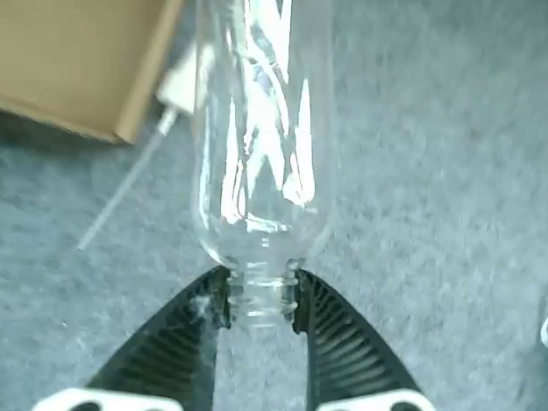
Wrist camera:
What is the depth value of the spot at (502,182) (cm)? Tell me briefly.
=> The distance from the camera to the spot at (502,182) is 27.5 cm.
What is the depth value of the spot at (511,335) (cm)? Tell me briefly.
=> The distance from the camera to the spot at (511,335) is 28.5 cm.
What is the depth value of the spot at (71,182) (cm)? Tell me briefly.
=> The distance from the camera to the spot at (71,182) is 22.7 cm.
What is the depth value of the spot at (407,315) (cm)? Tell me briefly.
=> The distance from the camera to the spot at (407,315) is 26.9 cm.
